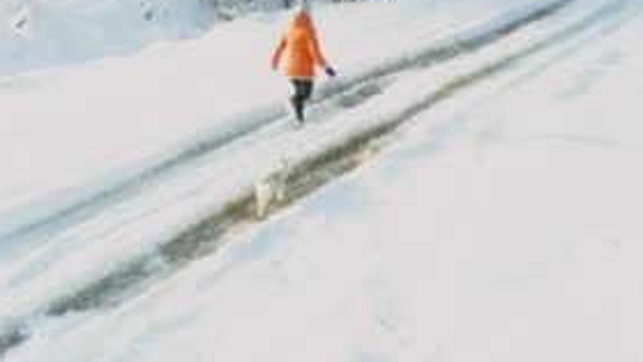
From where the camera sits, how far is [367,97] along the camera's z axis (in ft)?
34.8

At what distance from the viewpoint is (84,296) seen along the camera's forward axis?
224 inches

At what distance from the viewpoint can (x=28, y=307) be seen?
5463mm

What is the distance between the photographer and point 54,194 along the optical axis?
23.3 feet

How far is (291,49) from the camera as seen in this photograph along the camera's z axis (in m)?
9.55

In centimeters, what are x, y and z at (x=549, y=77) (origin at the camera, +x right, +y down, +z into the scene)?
(324, -149, 1235)

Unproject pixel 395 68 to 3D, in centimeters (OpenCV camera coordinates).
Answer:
(104, -160, 1213)

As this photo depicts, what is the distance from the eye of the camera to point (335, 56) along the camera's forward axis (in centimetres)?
1284

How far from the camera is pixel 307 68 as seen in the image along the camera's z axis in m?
9.58

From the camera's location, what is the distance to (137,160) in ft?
26.1

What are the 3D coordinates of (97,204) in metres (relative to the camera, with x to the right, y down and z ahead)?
(-1.87, 0.19, 7.20)

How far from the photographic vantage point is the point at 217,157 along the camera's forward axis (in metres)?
8.36
